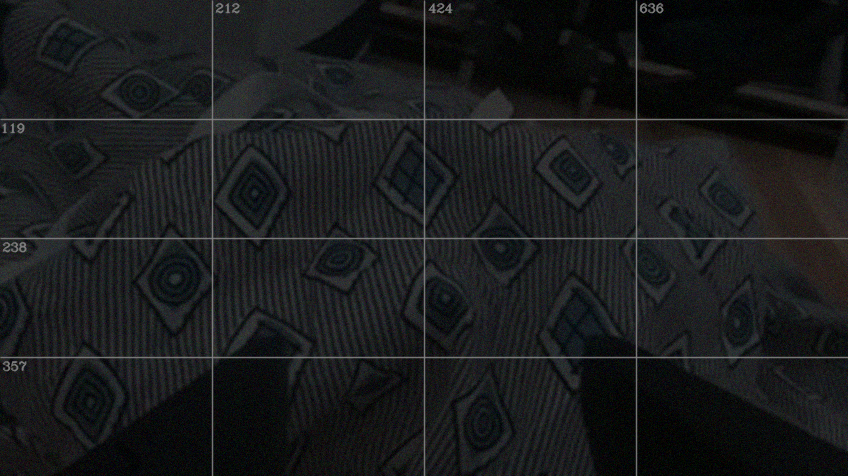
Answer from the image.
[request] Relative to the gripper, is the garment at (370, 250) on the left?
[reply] Yes
